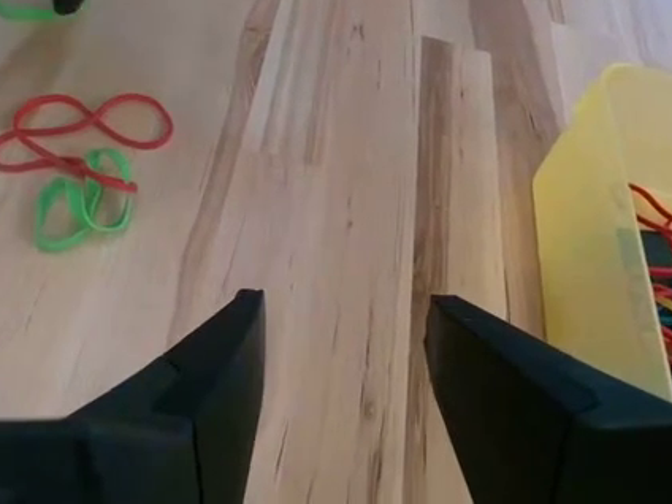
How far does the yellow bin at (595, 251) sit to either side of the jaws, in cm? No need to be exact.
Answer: I'd say 10 centimeters right.
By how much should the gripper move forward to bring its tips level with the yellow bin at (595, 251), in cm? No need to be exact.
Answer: 8 centimeters forward.
